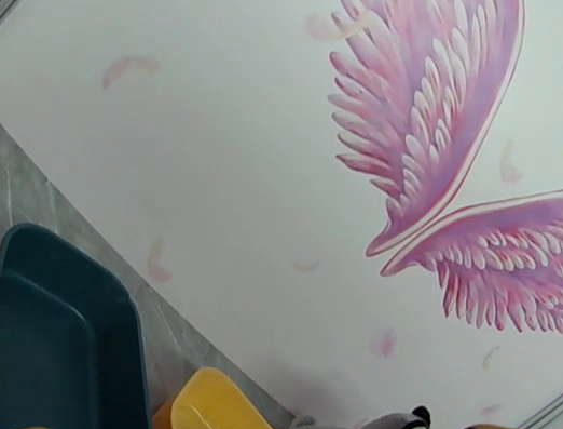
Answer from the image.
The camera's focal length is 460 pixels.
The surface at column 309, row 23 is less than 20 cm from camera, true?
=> no
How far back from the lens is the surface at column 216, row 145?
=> 55.8 cm
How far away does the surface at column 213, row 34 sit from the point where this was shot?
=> 50.9 cm
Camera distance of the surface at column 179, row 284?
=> 62.2 cm
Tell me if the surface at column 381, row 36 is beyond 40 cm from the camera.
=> yes
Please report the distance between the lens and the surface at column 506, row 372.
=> 75.4 cm
